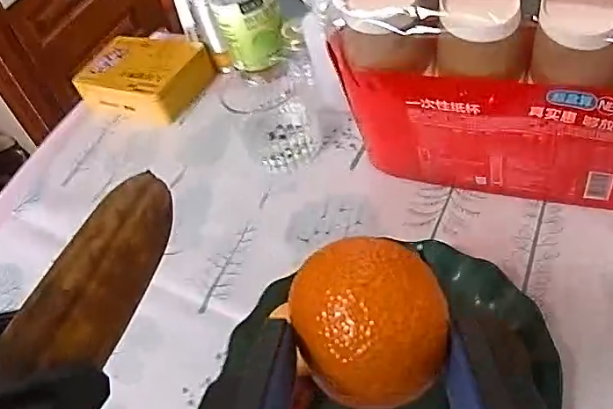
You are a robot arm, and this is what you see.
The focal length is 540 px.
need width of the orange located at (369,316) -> Probably around 3 cm.
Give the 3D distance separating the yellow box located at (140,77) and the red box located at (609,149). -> roughly 53 cm
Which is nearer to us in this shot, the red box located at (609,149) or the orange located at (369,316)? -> The orange is closer to the camera.
